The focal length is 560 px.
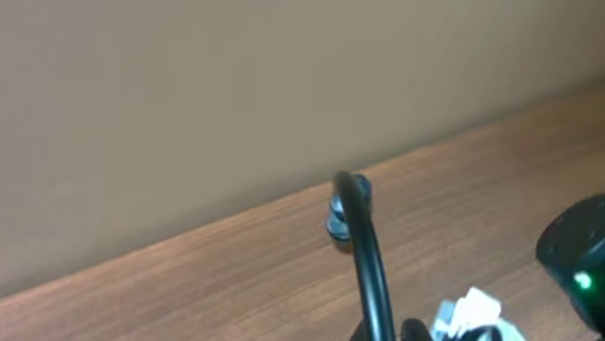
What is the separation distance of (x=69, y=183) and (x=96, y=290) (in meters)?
0.118

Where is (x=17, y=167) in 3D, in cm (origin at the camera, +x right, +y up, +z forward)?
(-25.1, 0.3, 54.5)

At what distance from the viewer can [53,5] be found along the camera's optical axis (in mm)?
469

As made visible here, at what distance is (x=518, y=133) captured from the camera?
2.632ft

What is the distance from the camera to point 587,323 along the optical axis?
0.280m

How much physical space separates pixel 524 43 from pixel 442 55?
155 millimetres

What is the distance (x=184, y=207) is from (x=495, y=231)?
0.369m

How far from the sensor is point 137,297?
1.984 ft

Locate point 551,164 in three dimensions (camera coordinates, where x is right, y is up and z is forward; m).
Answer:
(0.356, 0.008, 0.747)

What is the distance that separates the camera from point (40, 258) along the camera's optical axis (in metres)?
0.617

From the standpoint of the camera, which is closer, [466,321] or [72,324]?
[466,321]

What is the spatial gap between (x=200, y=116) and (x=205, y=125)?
0.51 inches

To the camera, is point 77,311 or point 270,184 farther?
point 270,184

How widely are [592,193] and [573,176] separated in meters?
0.037

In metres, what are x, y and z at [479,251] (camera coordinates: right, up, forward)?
(0.210, -0.096, 0.635)

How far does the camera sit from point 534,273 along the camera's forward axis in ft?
1.996

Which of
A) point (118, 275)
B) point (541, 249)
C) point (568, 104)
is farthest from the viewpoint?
point (568, 104)

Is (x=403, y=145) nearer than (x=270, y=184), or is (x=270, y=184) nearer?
(x=270, y=184)

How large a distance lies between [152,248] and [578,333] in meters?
0.473

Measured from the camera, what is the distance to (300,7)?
0.566m

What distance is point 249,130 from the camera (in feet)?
2.084

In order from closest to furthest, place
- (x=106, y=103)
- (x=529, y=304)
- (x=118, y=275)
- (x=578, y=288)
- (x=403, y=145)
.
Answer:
1. (x=578, y=288)
2. (x=106, y=103)
3. (x=529, y=304)
4. (x=118, y=275)
5. (x=403, y=145)

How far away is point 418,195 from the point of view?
0.708 m
